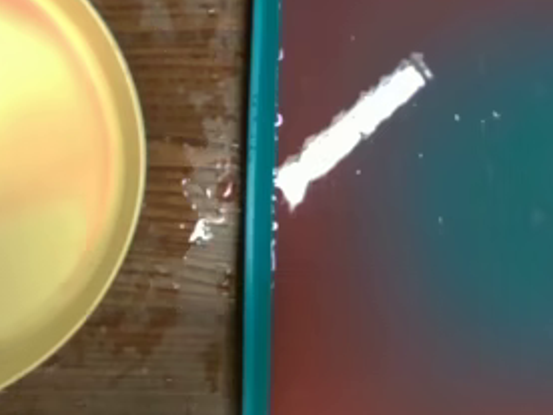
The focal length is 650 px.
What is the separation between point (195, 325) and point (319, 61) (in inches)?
4.96

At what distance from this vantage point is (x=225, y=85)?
0.928 ft

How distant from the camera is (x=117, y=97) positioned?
0.259 m

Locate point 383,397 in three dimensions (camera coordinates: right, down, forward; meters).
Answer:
(0.049, 0.087, 0.290)

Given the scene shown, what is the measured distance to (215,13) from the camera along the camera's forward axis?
28.2cm

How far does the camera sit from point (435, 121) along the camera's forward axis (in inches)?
11.57

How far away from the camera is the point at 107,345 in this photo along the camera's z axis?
0.905 feet

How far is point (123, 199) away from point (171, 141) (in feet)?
0.114

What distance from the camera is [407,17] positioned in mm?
292

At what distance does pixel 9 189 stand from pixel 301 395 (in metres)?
0.146

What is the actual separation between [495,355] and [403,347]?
4.7cm

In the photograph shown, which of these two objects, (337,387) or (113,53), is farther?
(337,387)

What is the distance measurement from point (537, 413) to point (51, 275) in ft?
0.752

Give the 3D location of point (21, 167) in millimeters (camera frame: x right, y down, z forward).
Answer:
(-98, -15, 263)

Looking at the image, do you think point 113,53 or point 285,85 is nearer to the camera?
point 113,53

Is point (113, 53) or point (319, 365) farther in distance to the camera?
point (319, 365)

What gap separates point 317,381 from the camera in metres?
0.286

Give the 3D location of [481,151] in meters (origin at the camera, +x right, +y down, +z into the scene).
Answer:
(0.096, -0.026, 0.297)

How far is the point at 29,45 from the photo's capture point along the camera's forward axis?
262 mm

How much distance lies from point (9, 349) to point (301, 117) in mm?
149

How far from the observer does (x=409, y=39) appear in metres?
0.292
